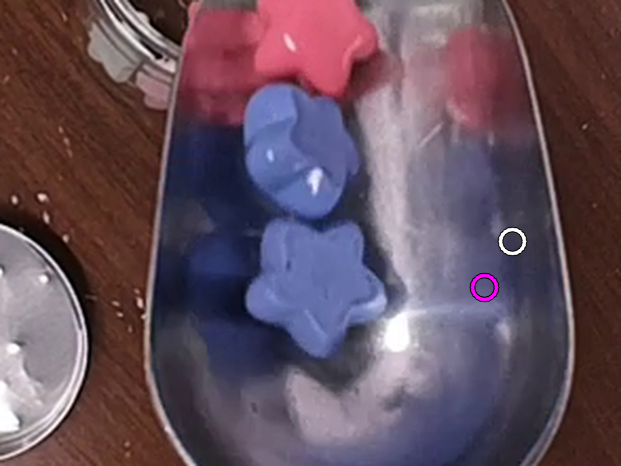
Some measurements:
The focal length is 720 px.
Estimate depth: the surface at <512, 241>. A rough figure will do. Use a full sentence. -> In camera coordinates, the surface at <512, 241> has a depth of 10cm.
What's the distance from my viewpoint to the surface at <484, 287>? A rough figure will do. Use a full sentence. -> Looking through the camera, the surface at <484, 287> is about 10cm away.
